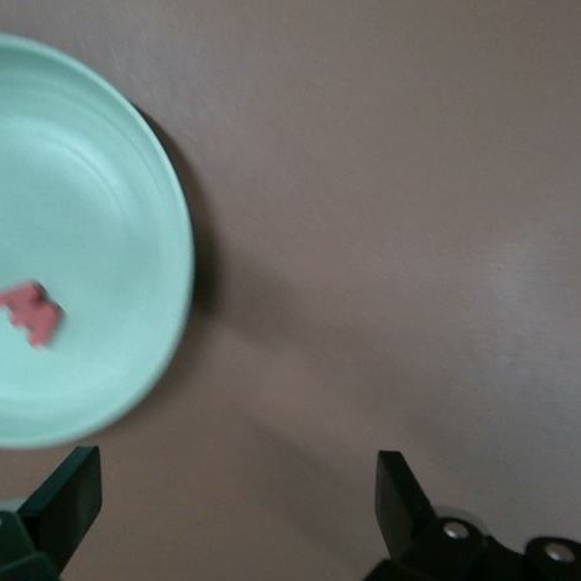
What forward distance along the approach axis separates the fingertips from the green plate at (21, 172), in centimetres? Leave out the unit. 9.1
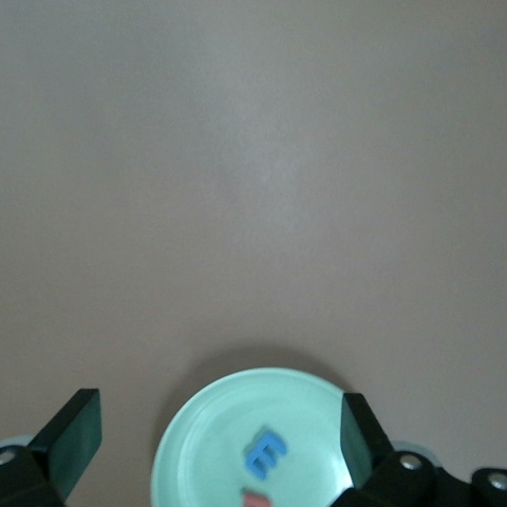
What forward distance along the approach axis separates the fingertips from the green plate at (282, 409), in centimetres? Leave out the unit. 18.7
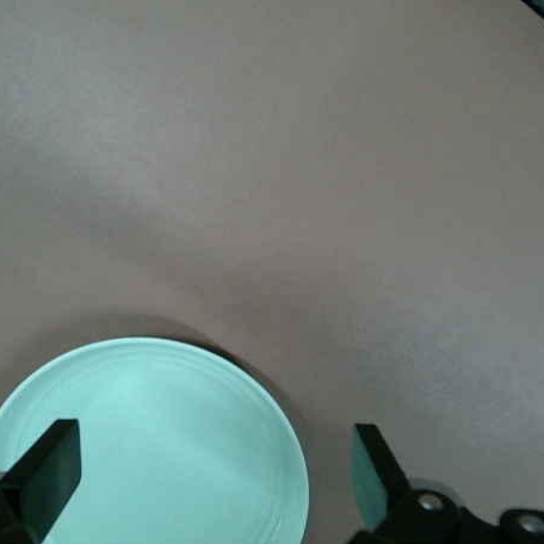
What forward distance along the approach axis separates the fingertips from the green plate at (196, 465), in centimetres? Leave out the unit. 12.9
